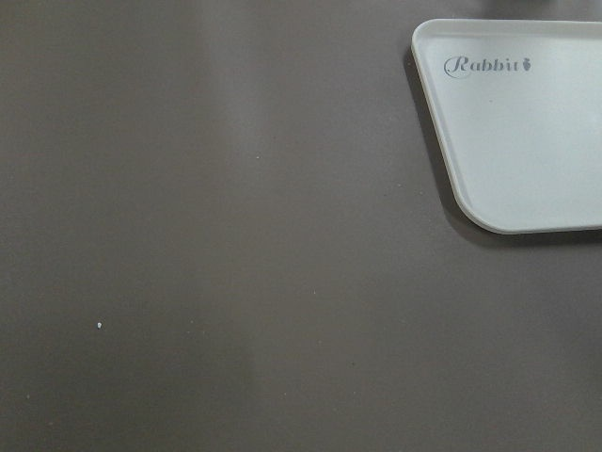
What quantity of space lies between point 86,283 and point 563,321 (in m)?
0.316

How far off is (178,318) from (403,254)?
15.7 cm

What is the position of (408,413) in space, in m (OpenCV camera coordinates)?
(0.064, 0.110, 0.260)

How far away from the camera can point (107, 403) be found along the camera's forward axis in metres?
0.249

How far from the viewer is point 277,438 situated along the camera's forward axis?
248 millimetres

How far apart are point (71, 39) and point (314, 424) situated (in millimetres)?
363

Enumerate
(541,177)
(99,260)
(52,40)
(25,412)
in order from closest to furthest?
1. (25,412)
2. (99,260)
3. (541,177)
4. (52,40)

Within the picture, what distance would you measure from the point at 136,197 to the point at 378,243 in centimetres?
17.4

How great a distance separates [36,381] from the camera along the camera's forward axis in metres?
0.251

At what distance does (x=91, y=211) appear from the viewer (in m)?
0.302

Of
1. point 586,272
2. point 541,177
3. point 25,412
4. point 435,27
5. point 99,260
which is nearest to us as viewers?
point 25,412

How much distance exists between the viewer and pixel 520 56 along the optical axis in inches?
16.10

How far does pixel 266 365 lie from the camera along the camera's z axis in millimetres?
265

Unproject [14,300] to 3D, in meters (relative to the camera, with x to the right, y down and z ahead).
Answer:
(-0.178, 0.045, 0.270)

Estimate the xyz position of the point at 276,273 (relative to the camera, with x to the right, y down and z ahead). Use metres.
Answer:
(-0.017, 0.030, 0.293)

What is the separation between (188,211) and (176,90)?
0.114 meters

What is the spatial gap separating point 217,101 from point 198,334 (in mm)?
189

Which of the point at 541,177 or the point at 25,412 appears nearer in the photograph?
the point at 25,412

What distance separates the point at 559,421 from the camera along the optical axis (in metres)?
0.265

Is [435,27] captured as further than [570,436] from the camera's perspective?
Yes

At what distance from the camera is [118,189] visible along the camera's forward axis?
0.311 metres

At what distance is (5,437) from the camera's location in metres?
0.236

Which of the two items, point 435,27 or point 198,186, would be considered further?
point 435,27
